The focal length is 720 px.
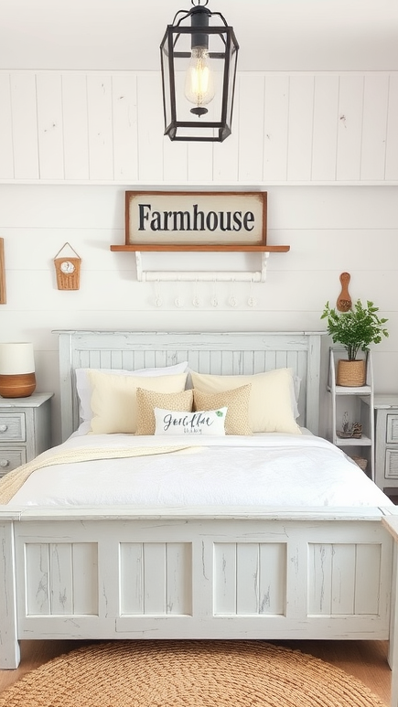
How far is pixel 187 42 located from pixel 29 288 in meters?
2.37

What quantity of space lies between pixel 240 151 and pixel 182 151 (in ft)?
1.11

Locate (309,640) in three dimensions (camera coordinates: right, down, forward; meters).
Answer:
(0.44, 1.13, 2.76)

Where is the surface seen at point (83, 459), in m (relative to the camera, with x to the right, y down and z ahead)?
(-0.50, 0.46, 3.10)

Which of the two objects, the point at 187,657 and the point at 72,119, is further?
the point at 72,119

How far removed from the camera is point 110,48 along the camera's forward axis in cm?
386

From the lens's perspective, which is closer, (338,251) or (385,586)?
(385,586)

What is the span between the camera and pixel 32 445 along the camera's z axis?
414 centimetres

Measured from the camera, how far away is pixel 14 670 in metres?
2.51

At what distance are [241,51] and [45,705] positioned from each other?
331 cm

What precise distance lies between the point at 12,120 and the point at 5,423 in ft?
5.75

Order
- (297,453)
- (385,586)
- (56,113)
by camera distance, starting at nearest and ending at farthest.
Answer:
(385,586) < (297,453) < (56,113)

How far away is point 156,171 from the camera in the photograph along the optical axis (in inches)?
168

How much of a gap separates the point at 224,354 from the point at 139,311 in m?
0.61

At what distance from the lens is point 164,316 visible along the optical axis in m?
4.49

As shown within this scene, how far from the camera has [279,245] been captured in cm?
444

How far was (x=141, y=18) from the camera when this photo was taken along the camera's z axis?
3.42 meters

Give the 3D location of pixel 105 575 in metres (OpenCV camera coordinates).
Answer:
(-0.33, 0.79, 2.50)

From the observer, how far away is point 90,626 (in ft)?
8.26

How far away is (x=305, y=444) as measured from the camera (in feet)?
11.5

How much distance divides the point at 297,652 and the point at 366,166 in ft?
9.31

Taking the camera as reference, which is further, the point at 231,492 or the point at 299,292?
the point at 299,292

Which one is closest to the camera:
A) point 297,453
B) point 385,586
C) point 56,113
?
point 385,586
